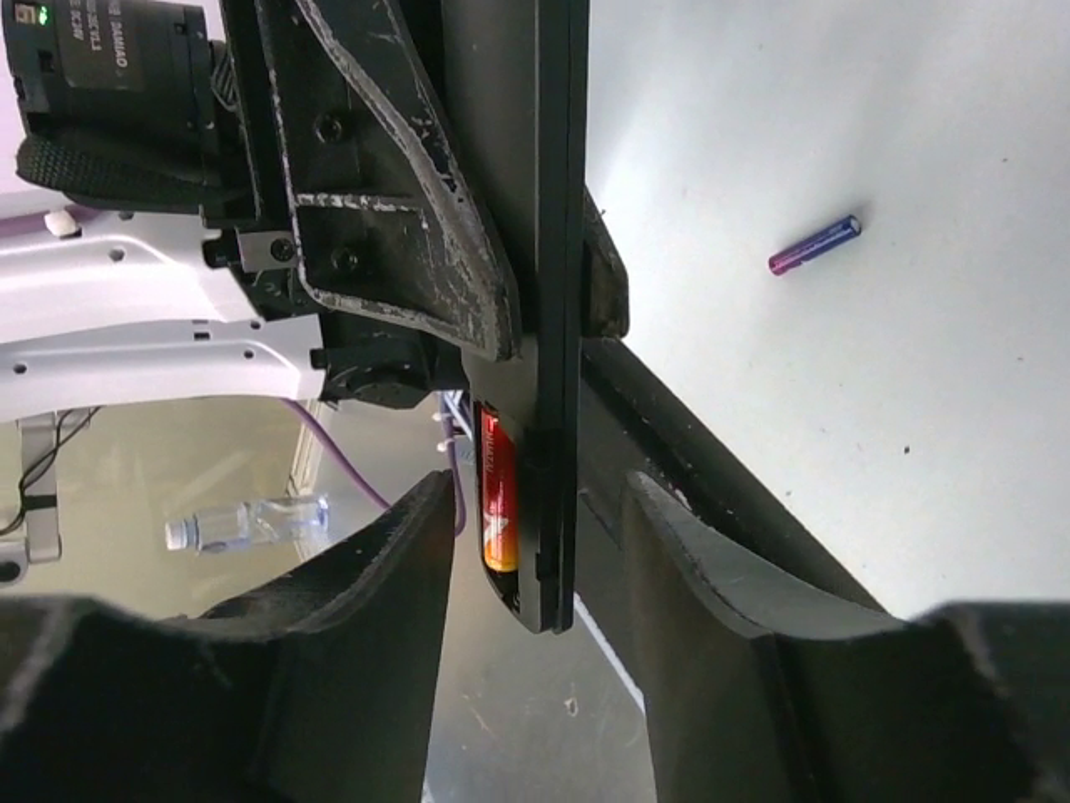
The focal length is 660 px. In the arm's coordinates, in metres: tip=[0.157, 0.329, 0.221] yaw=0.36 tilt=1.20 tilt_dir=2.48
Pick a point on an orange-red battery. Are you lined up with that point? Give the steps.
Orange-red battery: at (499, 452)
Spot straight below the gripper: (536, 479)
Error right in the picture: about 0.006 m (measured parallel to the ground, though from here the point appears left of the landing spot)
Error up in the picture: about 0.006 m
Picture right, in the arm's axes = (cos(yaw), sin(yaw)) = (cos(0.36), sin(0.36)) = (0.936, 0.352)
Picture up, in the arm's axes = (-sin(yaw), cos(yaw)) = (-0.352, 0.936)
Move = error right * picture right + error up * picture up = 0.006 * (0.936, 0.352) + 0.006 * (-0.352, 0.936) = (0.004, 0.008) m
New position = tip + move = (0.157, 0.329) + (0.004, 0.008) = (0.161, 0.337) m
Distance to move = sqrt(0.004^2 + 0.008^2) = 0.009 m
Lined up (within 0.02 m)? 0.009 < 0.02, so yes
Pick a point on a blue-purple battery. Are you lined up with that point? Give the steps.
Blue-purple battery: at (845, 230)
Spot straight below the gripper: (536, 479)
Error right in the picture: about -0.029 m (measured parallel to the ground, though from here the point appears right of the landing spot)
Error up in the picture: about 0.099 m
Picture right, in the arm's axes = (cos(yaw), sin(yaw)) = (cos(0.36), sin(0.36)) = (0.936, 0.352)
Picture up, in the arm's axes = (-sin(yaw), cos(yaw)) = (-0.352, 0.936)
Move = error right * picture right + error up * picture up = -0.029 * (0.936, 0.352) + 0.099 * (-0.352, 0.936) = (-0.062, 0.082) m
New position = tip + move = (0.157, 0.329) + (-0.062, 0.082) = (0.095, 0.411) m
Distance to move = sqrt((-0.062)^2 + 0.082^2) = 0.103 m
Lined up (within 0.02 m)? 0.103 >= 0.02, so no
